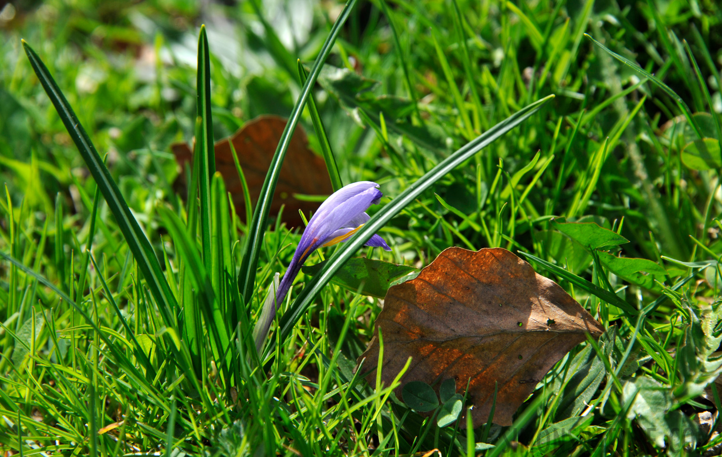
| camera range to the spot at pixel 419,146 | 324 mm. |
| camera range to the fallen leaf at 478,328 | 235 mm. |
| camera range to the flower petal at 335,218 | 222 mm. |
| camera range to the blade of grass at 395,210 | 216 mm. |
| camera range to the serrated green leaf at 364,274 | 240 mm. |
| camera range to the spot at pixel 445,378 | 236 mm. |
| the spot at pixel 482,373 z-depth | 233 mm. |
